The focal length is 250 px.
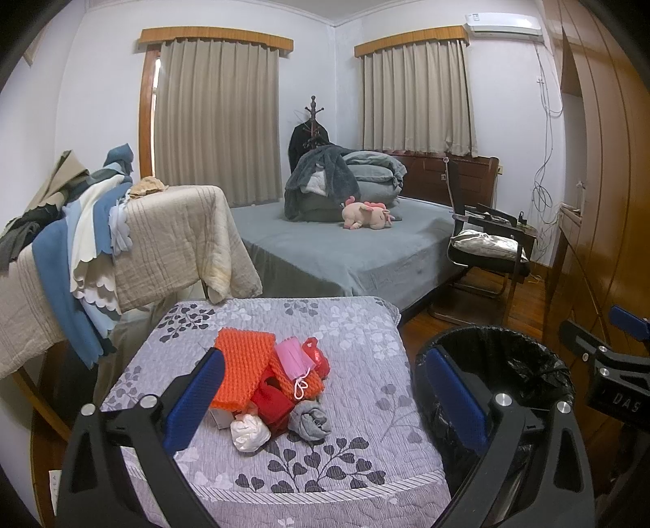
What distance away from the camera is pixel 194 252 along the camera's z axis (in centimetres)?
63.6

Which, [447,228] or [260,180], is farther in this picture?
[260,180]

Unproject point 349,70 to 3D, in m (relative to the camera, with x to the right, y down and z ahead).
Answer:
(0.340, -2.887, 2.577)

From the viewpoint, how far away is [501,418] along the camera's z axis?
5.4 centimetres

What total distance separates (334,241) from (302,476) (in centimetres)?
104.6

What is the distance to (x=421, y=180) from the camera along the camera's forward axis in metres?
2.46

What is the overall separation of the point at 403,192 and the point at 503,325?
6.545ft

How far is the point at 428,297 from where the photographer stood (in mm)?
1370

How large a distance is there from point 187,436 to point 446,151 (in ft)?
9.21

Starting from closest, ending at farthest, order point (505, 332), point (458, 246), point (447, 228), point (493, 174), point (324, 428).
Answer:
1. point (324, 428)
2. point (505, 332)
3. point (458, 246)
4. point (447, 228)
5. point (493, 174)

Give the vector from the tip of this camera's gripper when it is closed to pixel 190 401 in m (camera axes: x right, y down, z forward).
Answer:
(-0.051, 0.013, -0.054)

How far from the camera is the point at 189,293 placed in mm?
678

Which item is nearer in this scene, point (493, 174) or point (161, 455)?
point (161, 455)

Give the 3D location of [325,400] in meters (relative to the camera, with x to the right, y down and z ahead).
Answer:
(0.001, 0.196, 0.360)

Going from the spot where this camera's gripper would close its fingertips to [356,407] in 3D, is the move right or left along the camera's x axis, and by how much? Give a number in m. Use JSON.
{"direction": "right", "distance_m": 0.049}

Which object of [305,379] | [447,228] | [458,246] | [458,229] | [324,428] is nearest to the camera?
[324,428]

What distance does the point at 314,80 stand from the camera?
2.59m

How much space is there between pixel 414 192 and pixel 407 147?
20.82 inches

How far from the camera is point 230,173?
7.852 feet

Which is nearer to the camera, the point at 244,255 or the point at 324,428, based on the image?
the point at 324,428

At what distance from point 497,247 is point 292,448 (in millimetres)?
1280

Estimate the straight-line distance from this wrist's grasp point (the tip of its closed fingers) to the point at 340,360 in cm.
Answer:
33.7

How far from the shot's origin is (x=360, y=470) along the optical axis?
9.70 inches

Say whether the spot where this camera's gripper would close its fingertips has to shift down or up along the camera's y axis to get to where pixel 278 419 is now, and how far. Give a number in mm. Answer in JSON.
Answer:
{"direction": "down", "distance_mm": 142}

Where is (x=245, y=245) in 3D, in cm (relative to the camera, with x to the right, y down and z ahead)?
(-45.8, -18.0, 138.2)

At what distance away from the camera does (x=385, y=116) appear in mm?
2449

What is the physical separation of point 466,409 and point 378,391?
1.085 feet
